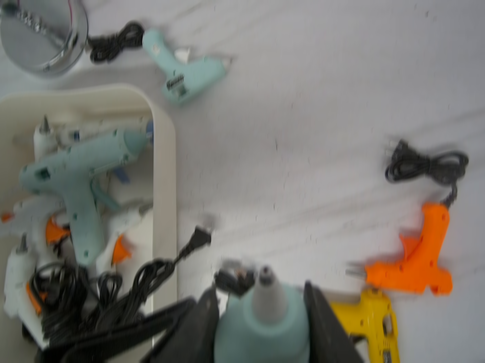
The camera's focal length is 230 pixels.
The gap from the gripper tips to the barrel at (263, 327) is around 2 cm.
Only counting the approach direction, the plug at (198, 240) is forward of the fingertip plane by 19 cm.
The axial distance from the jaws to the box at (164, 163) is 21 cm.
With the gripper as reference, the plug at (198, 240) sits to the left.
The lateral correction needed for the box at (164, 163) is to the left.
